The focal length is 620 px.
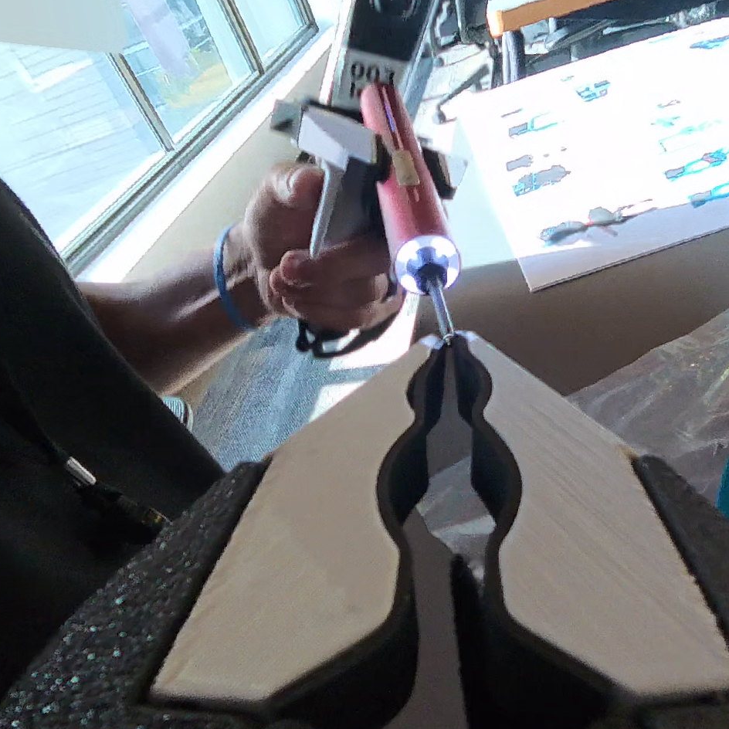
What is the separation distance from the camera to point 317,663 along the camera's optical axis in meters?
0.066

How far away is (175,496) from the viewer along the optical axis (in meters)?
0.343

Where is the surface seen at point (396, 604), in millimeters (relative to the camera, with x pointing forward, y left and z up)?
(71, -4, -28)

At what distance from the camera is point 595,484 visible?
8.5 centimetres

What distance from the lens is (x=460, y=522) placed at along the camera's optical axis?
24.7 cm

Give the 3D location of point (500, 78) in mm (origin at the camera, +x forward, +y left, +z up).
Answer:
(1165, -265, 526)

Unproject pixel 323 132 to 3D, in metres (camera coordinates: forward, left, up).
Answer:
(0.251, 0.012, 0.088)

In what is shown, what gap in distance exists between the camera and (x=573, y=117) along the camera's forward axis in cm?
51.5

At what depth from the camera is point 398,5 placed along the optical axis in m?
0.329

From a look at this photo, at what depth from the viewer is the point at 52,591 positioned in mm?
257

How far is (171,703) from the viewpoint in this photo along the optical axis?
6.5 cm

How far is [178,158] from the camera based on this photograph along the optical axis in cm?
284.2
